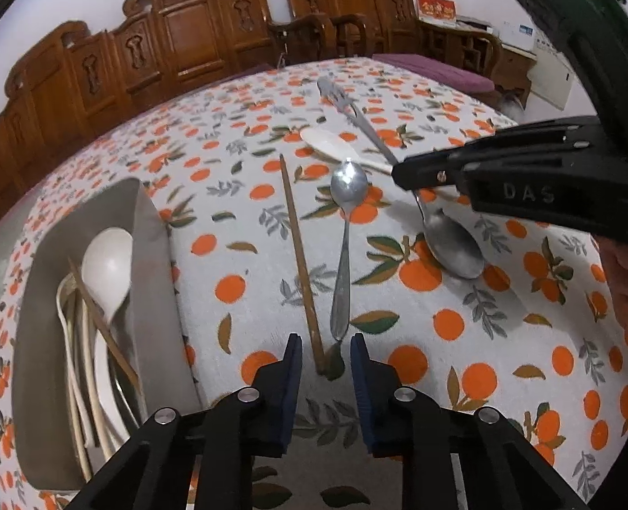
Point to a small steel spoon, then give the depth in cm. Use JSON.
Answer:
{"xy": [343, 255], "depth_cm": 17.7}

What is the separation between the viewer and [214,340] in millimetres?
147

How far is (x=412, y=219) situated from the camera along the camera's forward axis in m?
0.193

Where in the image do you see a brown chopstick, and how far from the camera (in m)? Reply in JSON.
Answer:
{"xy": [303, 264], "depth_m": 0.175}

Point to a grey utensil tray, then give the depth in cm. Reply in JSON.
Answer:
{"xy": [147, 255], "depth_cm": 14.3}

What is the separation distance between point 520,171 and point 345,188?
14.1cm

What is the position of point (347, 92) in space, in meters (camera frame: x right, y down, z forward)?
(0.050, -0.260, 0.384)

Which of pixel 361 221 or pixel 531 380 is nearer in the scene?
pixel 531 380

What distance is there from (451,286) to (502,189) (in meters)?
0.092

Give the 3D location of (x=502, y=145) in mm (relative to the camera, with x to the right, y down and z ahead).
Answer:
(103, -63, 119)

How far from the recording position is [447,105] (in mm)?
347

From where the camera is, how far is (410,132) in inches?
11.07

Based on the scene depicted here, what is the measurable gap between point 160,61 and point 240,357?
1.266m

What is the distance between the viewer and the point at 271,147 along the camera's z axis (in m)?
0.277

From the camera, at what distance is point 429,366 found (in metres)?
0.126

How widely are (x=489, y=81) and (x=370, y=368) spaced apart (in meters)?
1.249

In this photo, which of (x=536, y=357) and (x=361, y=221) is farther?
(x=361, y=221)

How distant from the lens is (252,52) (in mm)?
950

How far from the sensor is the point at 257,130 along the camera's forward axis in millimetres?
310

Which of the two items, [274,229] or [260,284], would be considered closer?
[260,284]
